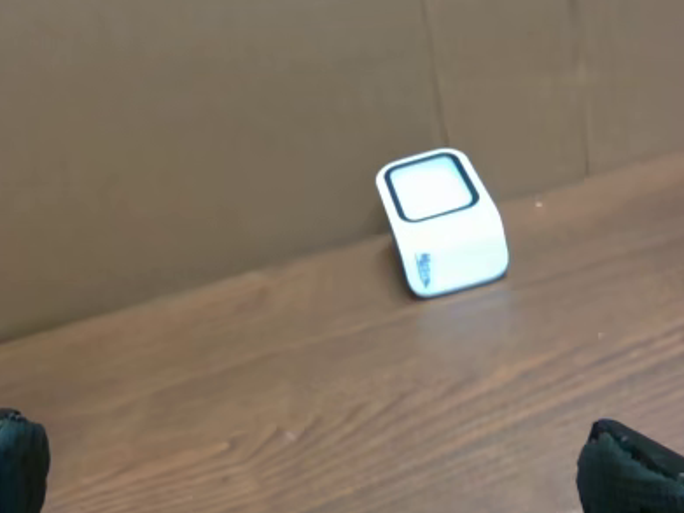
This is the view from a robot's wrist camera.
What distance is the surface at [390, 51] from the camera at? Answer in centimeters. Reply in plain English. The camera is 56 cm from the surface at [390, 51].
Estimate the distance from the camera to the surface at [389, 454]. Answer in centimeters. Reply in plain English. About 36 cm.
How far back from the surface at [371, 368] is the surface at [579, 123] along the optical axis? Answer in centimeters. Reply in plain English. The surface at [579, 123] sits 18 cm further back.
82 cm — is the surface at [69, 419] closer than that to the camera? Reply YES or NO. YES
Camera distance of the surface at [137, 447]? Answer in centimeters. Reply in plain English. Depth: 42 cm.
How far away from the viewer does the surface at [460, 358] sit? Answer in centimeters. Reply in plain English. 42 cm or so.
Can you measure the surface at [579, 123] to the surface at [371, 368]? Answer in centimeters. Reply in plain English. Roughly 37 cm in a straight line.
